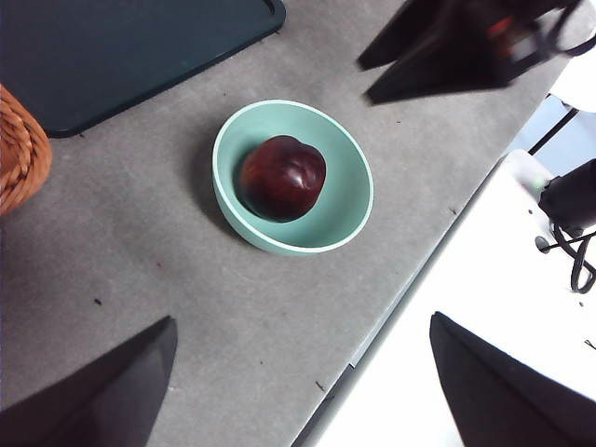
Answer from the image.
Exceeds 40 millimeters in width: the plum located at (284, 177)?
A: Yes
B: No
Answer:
A: Yes
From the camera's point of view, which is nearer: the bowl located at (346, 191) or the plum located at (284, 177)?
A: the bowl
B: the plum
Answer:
B: the plum
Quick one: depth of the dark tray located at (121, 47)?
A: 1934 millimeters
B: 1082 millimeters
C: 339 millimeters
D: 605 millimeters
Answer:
C: 339 millimeters
